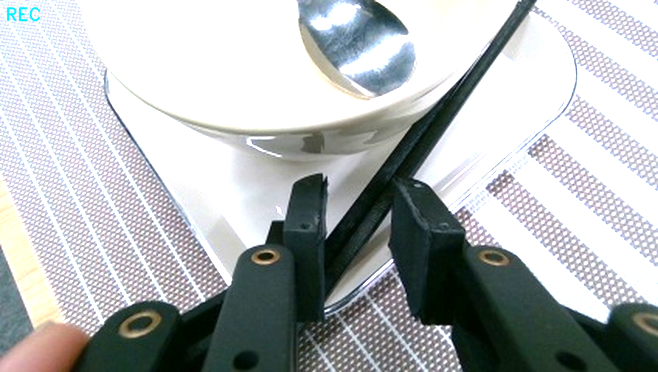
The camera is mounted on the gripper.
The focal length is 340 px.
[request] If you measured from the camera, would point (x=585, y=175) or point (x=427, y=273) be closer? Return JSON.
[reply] {"value": "point (x=427, y=273)"}
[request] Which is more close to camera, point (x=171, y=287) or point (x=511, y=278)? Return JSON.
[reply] {"value": "point (x=511, y=278)"}
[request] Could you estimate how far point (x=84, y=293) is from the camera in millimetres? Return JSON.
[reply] {"value_mm": 137}
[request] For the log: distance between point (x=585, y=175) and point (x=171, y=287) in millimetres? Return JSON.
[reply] {"value_mm": 167}
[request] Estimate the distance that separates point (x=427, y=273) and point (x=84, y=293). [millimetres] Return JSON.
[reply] {"value_mm": 140}
